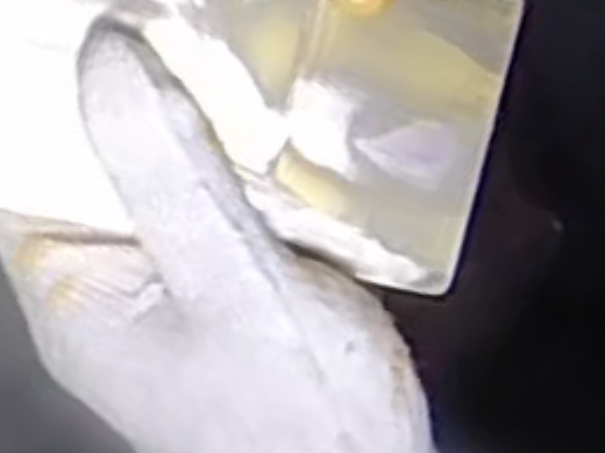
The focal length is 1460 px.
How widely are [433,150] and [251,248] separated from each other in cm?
5.8

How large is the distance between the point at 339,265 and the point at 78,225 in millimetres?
64

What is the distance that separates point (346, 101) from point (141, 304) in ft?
0.221

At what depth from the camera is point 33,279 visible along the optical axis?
1.102 feet

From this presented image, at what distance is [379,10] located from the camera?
0.338 meters

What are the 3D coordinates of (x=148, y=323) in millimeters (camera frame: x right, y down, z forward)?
(-35, 22, 330)

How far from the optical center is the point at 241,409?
32.4 centimetres

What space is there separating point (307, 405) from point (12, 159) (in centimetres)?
8.7

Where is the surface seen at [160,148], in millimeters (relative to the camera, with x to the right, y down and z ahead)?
(-31, -17, 315)

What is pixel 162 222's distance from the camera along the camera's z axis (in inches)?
12.48

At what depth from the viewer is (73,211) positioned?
0.334 metres

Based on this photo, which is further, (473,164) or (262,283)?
(473,164)

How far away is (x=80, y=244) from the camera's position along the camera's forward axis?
334mm

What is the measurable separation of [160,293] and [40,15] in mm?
69

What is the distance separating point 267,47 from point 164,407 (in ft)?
0.280

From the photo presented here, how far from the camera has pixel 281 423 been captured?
0.326 m

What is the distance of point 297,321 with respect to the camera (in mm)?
318

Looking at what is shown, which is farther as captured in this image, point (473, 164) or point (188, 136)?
point (473, 164)

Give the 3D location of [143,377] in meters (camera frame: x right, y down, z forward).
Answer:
(-0.036, 0.034, 0.329)

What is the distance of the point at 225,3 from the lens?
331 millimetres
